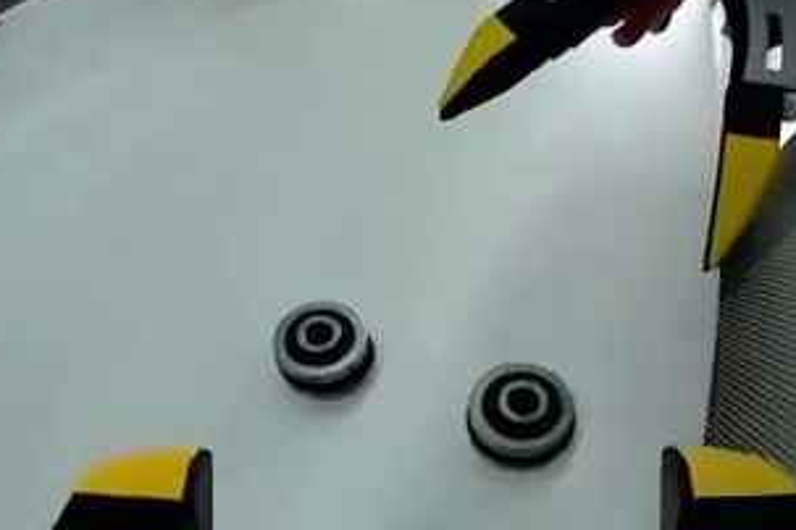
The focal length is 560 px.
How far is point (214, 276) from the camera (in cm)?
27.7
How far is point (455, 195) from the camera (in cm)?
33.3
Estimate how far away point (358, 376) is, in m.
0.227
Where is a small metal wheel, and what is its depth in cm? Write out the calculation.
Position in the image: (524, 418)
Edge pixels: (468, 415), (574, 415)
Span in pixels = 574 − 468 = 106 px
Physical span ≈ 4.1 cm
Depth = focal length × physical span ÷ span in pixels = 560 × 4.1 ÷ 106 = 21.7 cm
